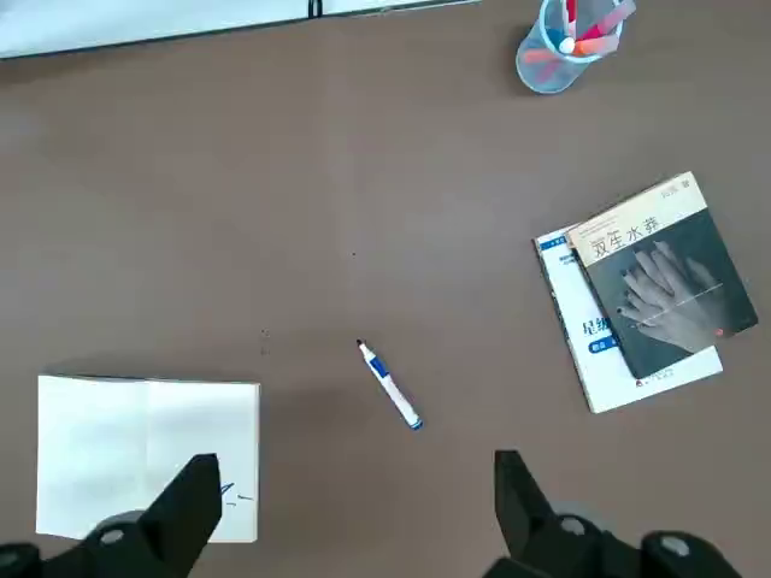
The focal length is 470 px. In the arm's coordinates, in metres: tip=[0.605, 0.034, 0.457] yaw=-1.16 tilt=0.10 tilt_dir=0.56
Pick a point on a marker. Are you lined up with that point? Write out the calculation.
Marker: at (378, 367)
Spot straight below the gripper: (387, 326)
Offset right in the picture: about -0.011 m
Offset up in the picture: about -0.052 m
Picture right, in the arm's axes = (cos(yaw), sin(yaw)) = (cos(-1.16), sin(-1.16)) = (0.399, -0.917)
Picture up, in the arm's axes = (-sin(yaw), cos(yaw)) = (0.917, 0.399)
Move = offset right * picture right + offset up * picture up = -0.011 * (0.399, -0.917) + (-0.052) * (0.917, 0.399) = (-0.052, -0.011) m
Target = tip + move = (0.605, 0.034) + (-0.052, -0.011) = (0.553, 0.023) m
Distance to move = sqrt((-0.052)^2 + (-0.011)^2) = 0.053 m
Lined up (within 0.02 m)? 0.053 >= 0.02, so no
